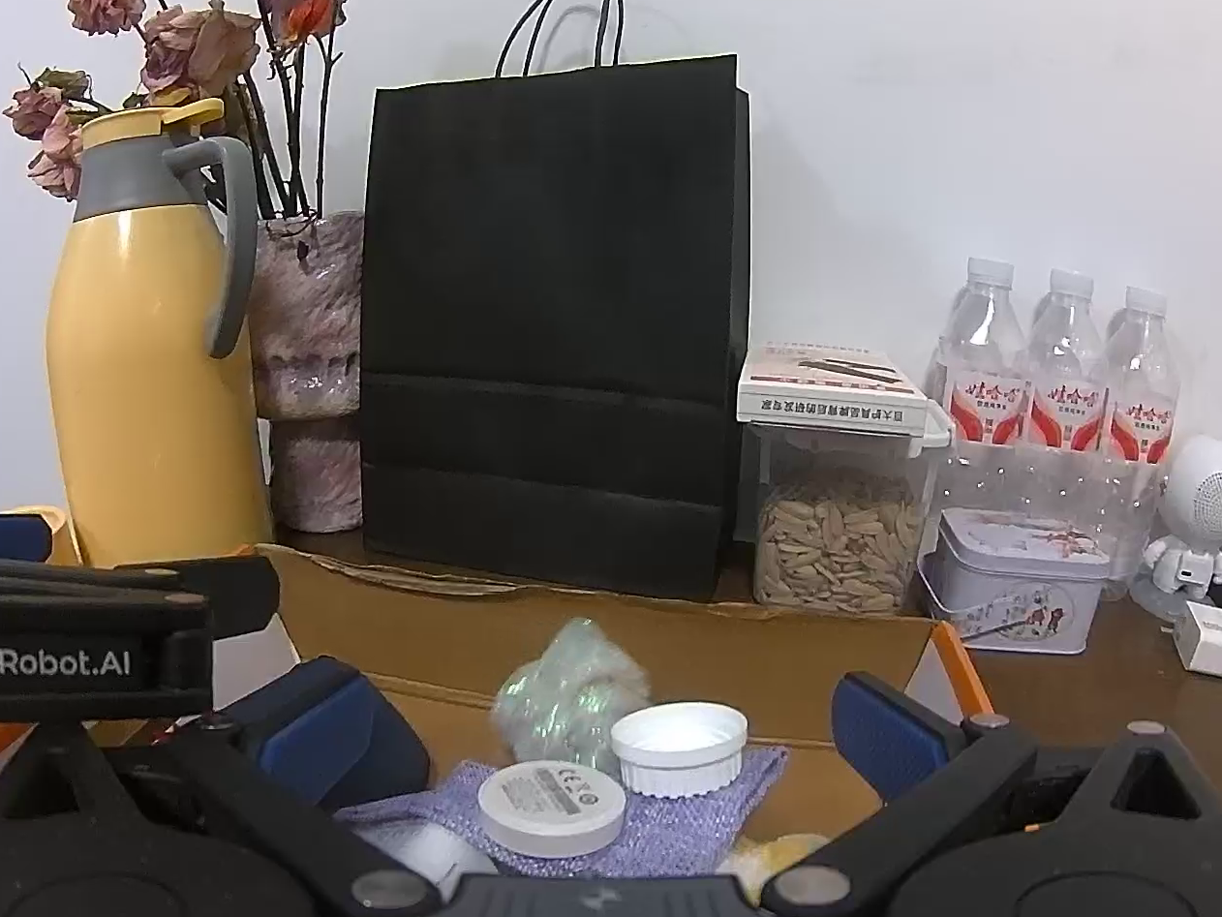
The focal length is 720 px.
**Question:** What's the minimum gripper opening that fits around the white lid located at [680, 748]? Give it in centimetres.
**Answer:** roughly 3.8 centimetres

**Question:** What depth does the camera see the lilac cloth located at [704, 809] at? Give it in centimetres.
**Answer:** 19.0 centimetres.

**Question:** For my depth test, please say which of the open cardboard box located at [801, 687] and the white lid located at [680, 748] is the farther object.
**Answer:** The open cardboard box.

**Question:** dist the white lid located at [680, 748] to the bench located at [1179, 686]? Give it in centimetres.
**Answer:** About 35.3 centimetres apart.

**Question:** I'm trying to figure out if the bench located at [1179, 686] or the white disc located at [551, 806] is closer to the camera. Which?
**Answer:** It looks like the white disc is nearer.

